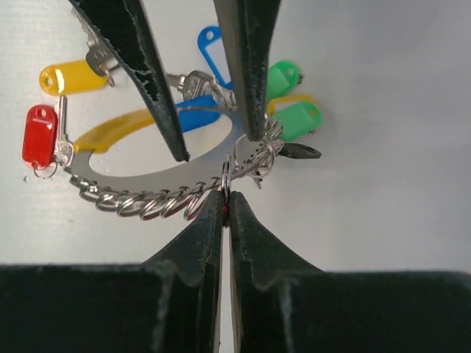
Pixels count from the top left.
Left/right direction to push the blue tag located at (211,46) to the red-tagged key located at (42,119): left.
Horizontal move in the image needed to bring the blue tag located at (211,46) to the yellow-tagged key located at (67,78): left.
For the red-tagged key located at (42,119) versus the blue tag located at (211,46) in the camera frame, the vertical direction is down.
